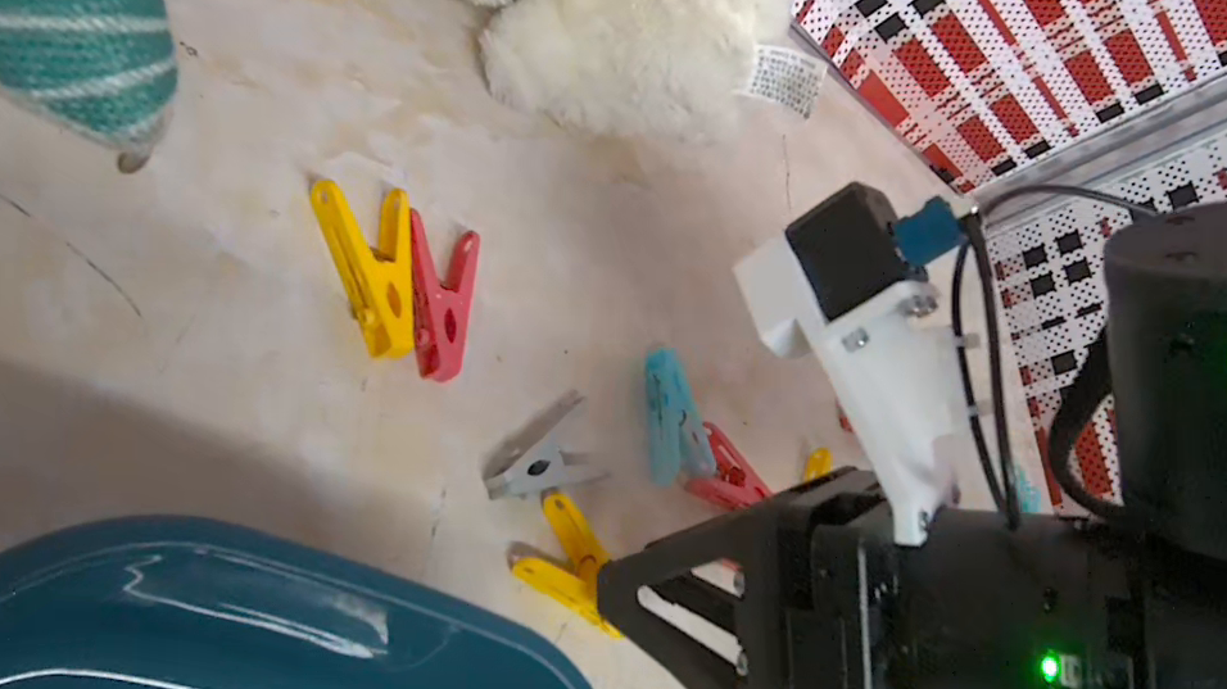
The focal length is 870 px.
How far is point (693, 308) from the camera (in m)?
0.421
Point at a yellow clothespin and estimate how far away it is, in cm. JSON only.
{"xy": [377, 276], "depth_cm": 27.2}
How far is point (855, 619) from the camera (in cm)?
20.6
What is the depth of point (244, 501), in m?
0.230
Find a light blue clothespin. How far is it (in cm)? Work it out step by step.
Pixel: (677, 430)
Edges: (657, 351), (684, 476)
Apparent span = √((684 - 657)² + (476 - 351)²) = 128 px
Physical span ≈ 5.2 cm
Depth = focal length · physical span / apparent span = 870 · 5.2 / 128 = 35.3 cm
